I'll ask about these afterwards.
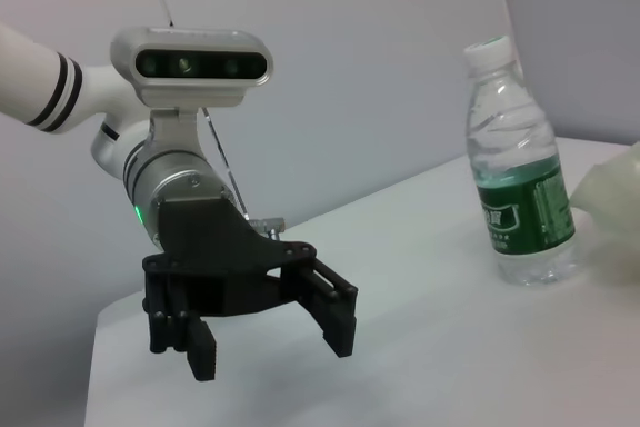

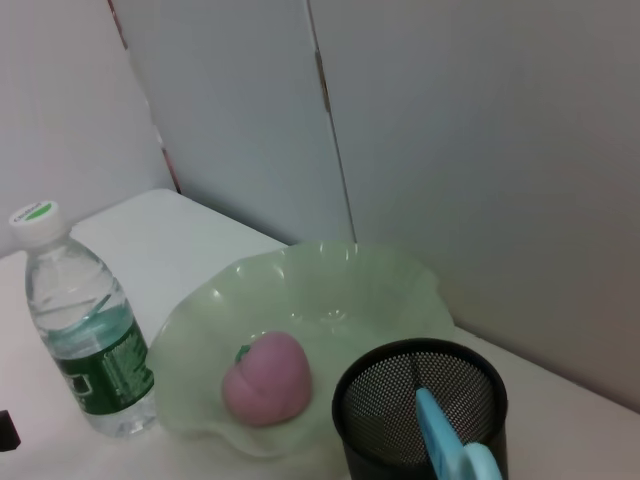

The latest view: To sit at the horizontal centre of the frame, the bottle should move right.
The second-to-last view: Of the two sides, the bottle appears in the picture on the right.
